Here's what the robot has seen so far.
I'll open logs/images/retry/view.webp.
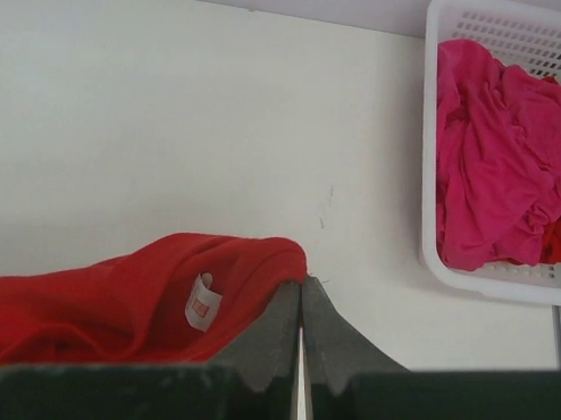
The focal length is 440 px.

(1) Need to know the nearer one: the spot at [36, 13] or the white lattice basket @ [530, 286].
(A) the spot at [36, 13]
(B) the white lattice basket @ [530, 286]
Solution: B
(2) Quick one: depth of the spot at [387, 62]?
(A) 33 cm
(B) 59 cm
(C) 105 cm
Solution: B
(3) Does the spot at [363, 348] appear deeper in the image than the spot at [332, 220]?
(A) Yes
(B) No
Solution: B
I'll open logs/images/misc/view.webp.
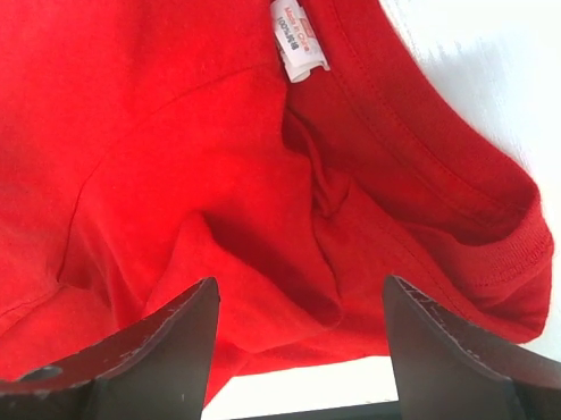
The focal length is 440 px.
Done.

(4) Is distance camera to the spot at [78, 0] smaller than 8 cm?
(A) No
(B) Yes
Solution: A
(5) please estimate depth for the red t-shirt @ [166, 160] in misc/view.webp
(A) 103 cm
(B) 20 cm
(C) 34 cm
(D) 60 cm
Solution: B
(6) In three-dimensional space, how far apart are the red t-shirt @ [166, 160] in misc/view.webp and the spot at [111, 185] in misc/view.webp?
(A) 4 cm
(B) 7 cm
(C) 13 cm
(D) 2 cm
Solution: A
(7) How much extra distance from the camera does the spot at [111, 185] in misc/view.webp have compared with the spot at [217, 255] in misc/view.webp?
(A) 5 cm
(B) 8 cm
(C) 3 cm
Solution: C
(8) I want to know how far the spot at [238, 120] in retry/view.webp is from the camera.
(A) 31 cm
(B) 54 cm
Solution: B
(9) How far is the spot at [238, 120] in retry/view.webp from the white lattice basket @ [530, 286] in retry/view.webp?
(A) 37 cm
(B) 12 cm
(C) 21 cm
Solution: A
